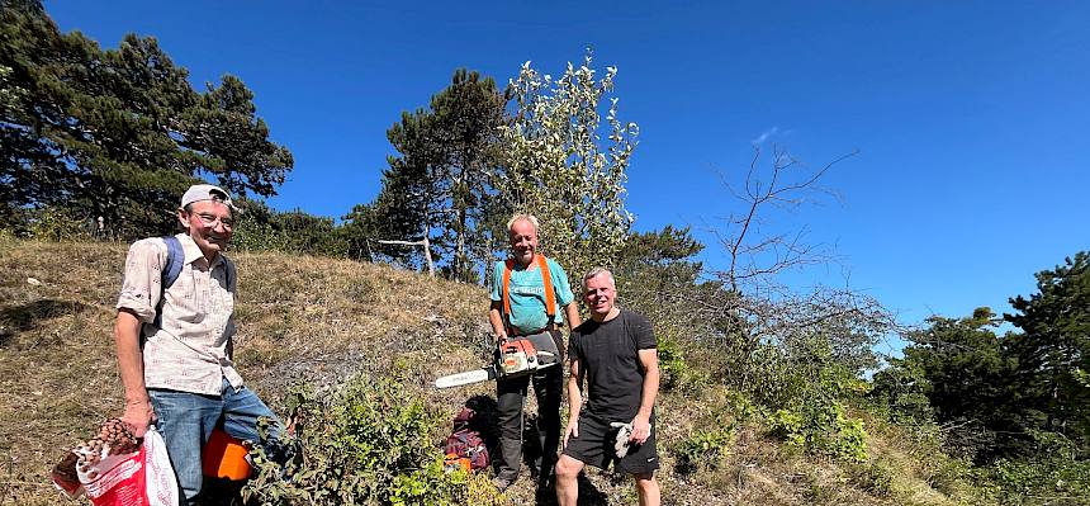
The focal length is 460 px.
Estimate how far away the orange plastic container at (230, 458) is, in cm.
248.2
